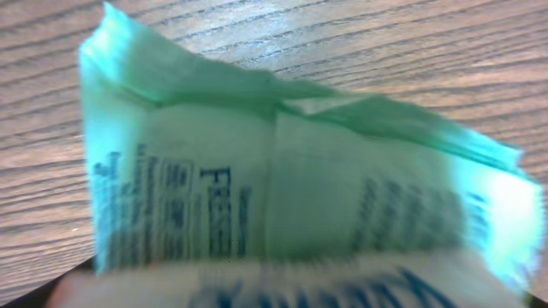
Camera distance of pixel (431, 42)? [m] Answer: 0.145
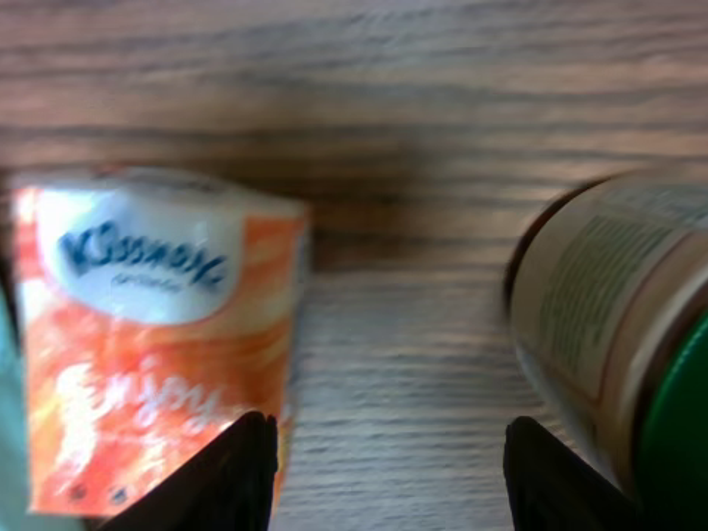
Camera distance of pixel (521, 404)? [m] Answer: 0.133
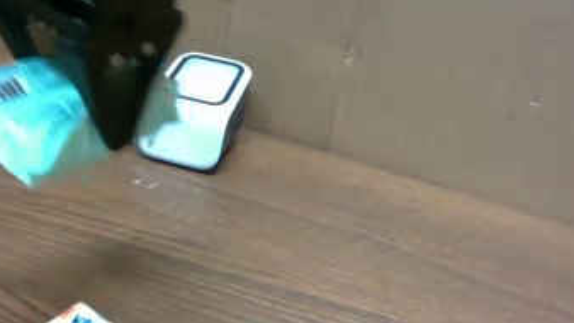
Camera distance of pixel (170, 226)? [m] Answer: 0.459
